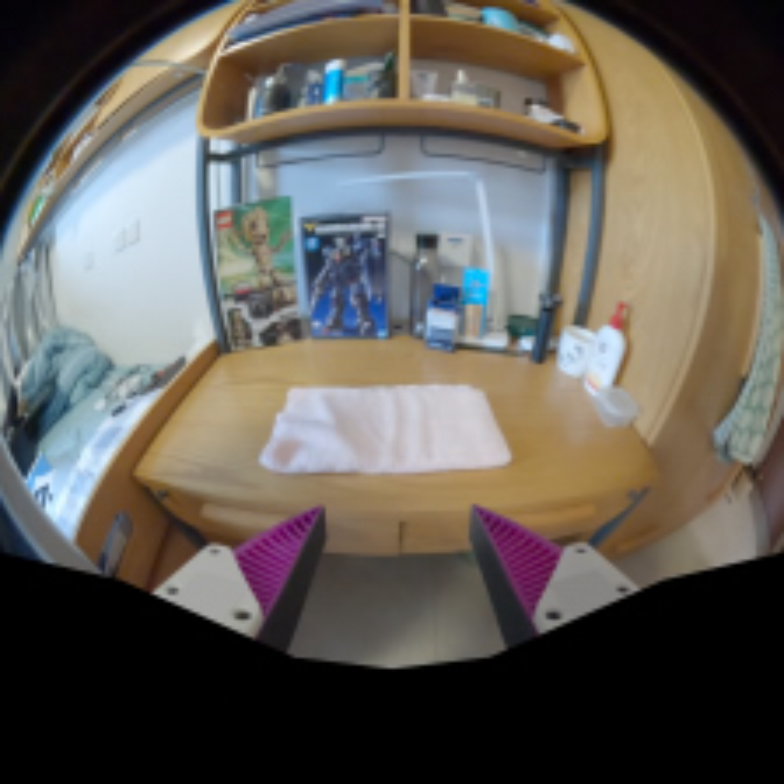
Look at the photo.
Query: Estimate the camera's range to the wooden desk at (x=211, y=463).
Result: About 405 millimeters
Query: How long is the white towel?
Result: About 352 millimeters
